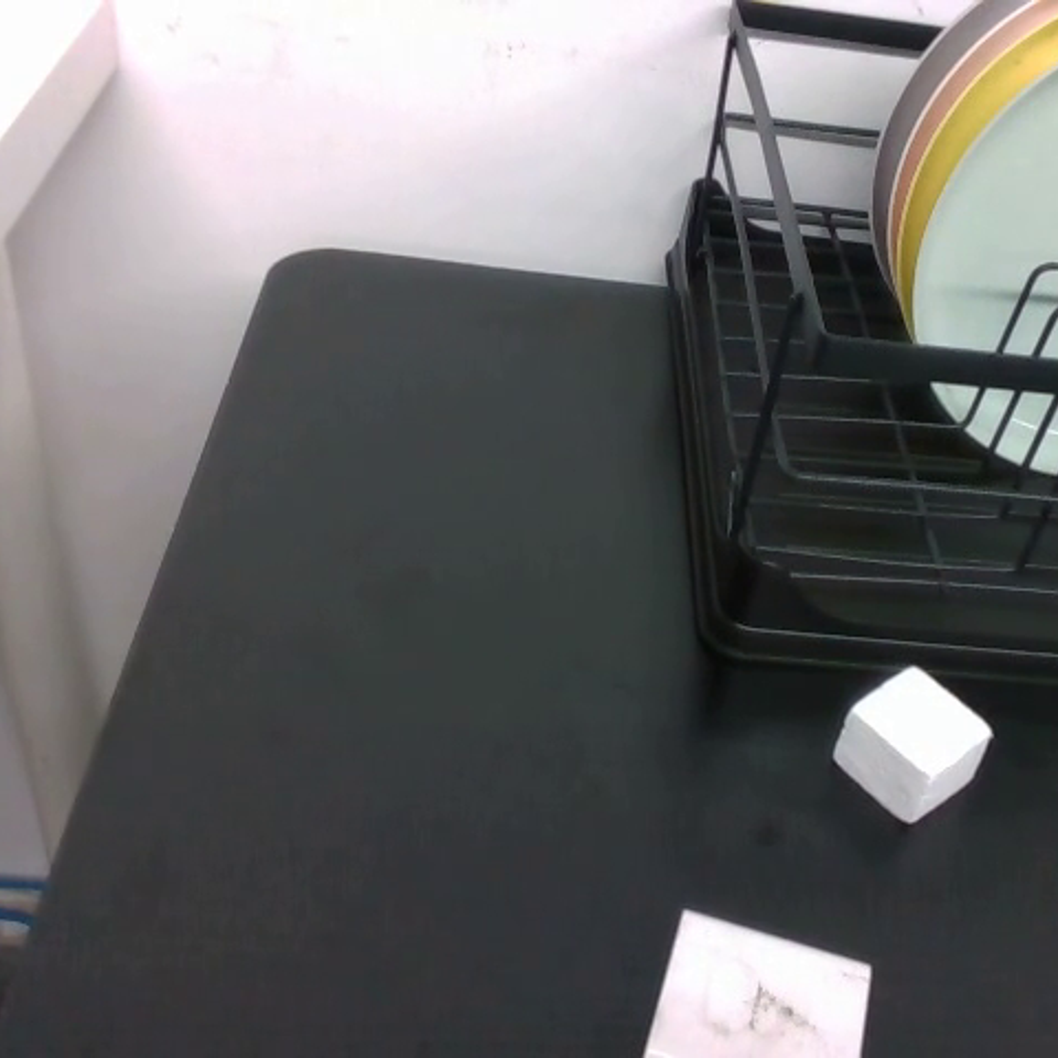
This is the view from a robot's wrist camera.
1. What does the white cube at column 913, row 743 measure across in centimeters? Spell it out.
four centimetres
2. I'd like to know the distance between the white cube at column 913, row 743 and the rack at column 865, row 538. Answer in centimeters. Spell it out.
twelve centimetres
3. What's nearer the camera in this picture, the rack or the white cube at column 913, row 743?
the white cube
